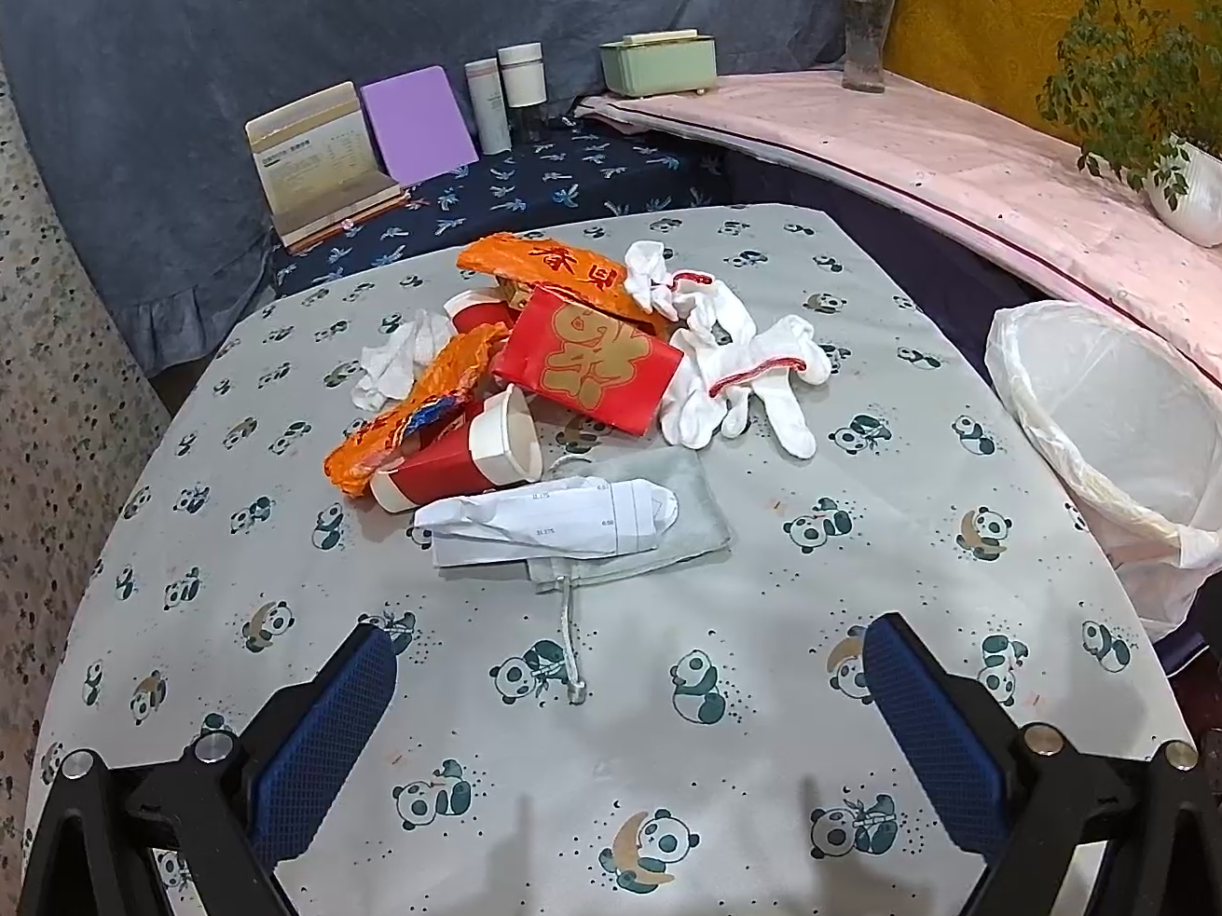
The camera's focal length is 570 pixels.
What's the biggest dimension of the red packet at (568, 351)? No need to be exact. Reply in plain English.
close to 88 mm
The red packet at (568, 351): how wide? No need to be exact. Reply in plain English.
Best guess: 54 mm.
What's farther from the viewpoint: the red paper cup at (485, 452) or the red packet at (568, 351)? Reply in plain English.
It would be the red packet.
